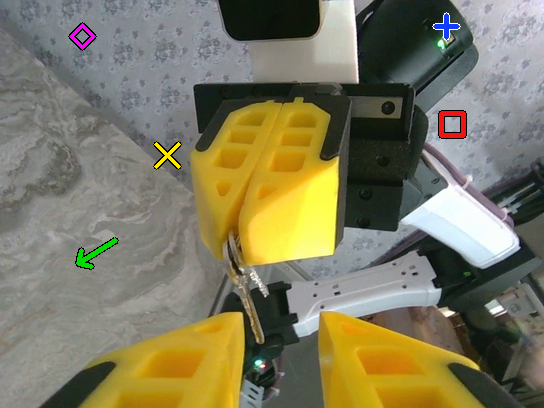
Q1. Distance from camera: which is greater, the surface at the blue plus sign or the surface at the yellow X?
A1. The surface at the yellow X.

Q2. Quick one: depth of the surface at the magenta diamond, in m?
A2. 0.625 meters.

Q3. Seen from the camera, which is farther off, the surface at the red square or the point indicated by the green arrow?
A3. The surface at the red square.

